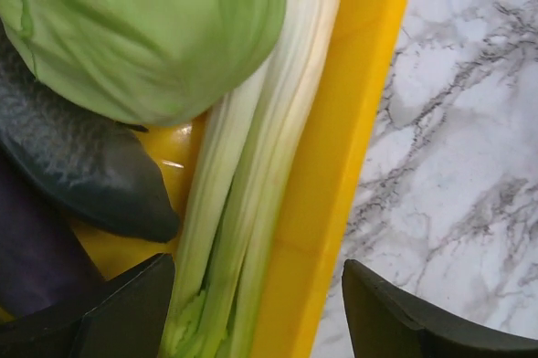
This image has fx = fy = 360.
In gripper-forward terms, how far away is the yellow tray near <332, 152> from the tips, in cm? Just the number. 6
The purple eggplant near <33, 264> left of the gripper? yep
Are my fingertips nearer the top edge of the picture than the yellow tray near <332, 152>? nope
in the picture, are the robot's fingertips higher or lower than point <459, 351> higher
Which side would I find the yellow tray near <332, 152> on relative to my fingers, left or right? right
